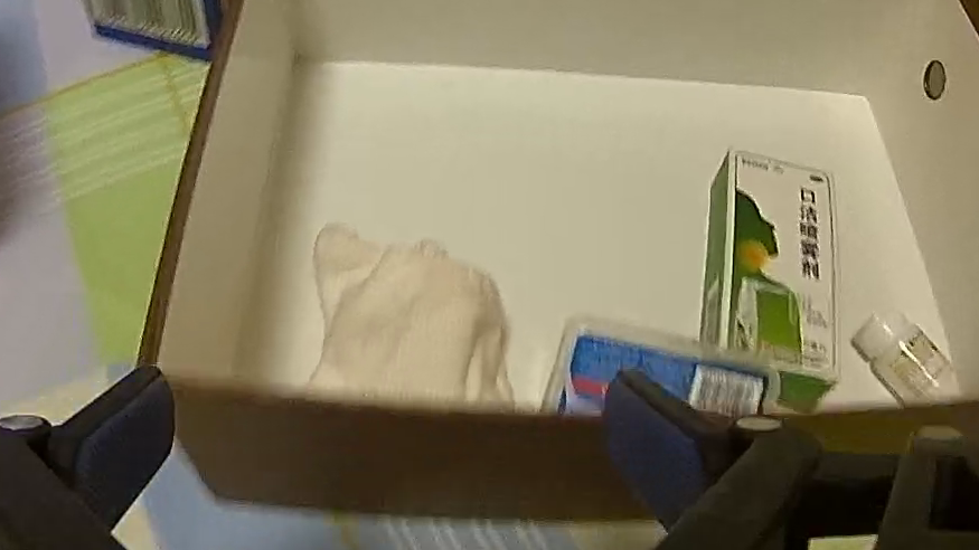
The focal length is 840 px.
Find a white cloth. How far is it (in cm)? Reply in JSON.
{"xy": [415, 325], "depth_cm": 29.5}
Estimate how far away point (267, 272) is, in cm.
36.3
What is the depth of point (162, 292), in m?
0.229
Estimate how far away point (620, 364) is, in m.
0.282
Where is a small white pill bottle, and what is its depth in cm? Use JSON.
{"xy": [901, 356], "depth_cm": 33.2}
